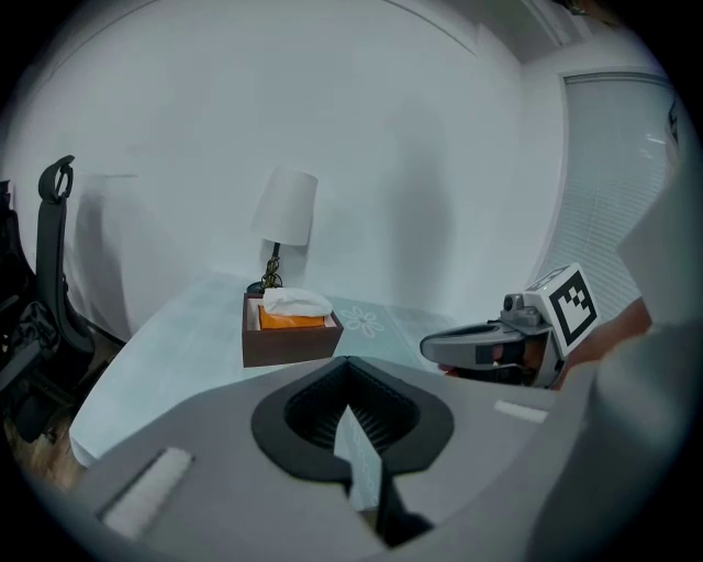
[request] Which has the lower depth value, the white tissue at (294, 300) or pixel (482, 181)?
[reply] The white tissue at (294, 300).
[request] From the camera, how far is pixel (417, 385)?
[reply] 2.5 in.
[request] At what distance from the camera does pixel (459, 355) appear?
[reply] 5.4 in.
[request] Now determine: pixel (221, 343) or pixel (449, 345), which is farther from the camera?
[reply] Pixel (221, 343).
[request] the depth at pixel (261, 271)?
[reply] 21.6 in.
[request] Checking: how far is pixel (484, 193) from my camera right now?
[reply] 24.3 in.
